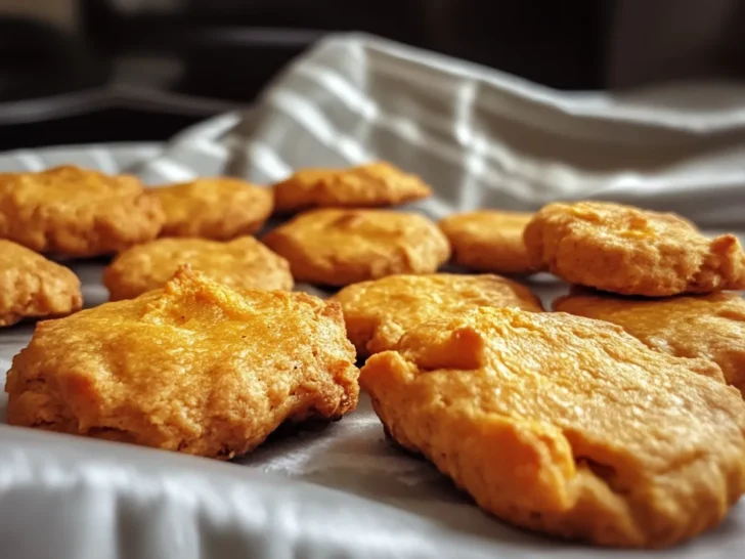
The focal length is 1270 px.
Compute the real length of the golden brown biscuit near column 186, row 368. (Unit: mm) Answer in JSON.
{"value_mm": 62}
